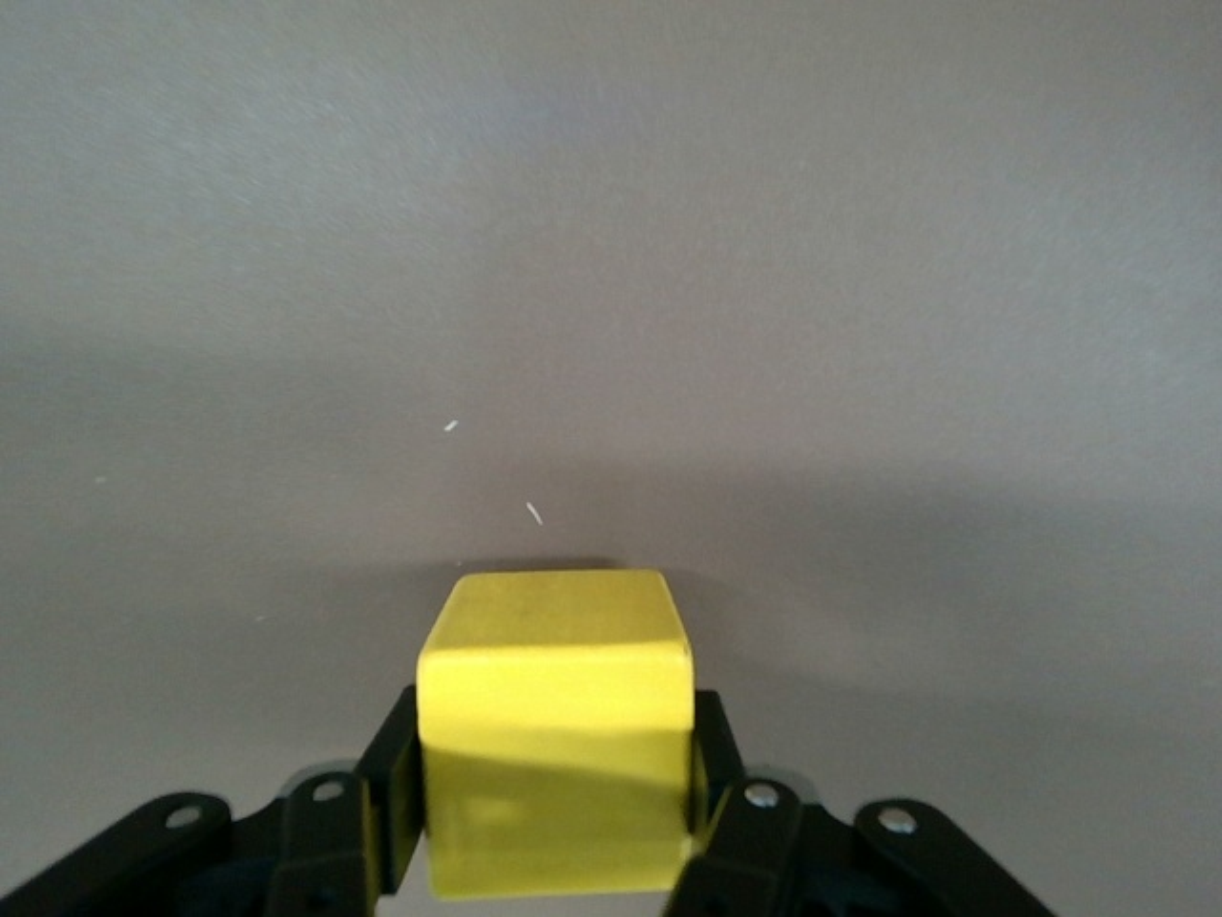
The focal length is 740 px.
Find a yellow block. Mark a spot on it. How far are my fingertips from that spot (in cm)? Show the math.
Where the fingertips would meet: pixel (567, 730), depth ≈ 16.4 cm
Yellow block: pixel (554, 677), depth ≈ 13.0 cm
Ahead = object depth - fingertip depth = 13.0 - 16.4 = -3.4 cm
Right of the fingertips ≈ 0.0 cm
Down from the fingertips ≈ -2.2 cm
Straight-line distance = √(ahead² + right² + down²) = √((-3.4)² + 0.0² + (-2.2)²) = 4.0 cm
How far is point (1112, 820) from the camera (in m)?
0.204
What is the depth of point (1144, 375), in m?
0.183
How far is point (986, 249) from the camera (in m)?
0.177
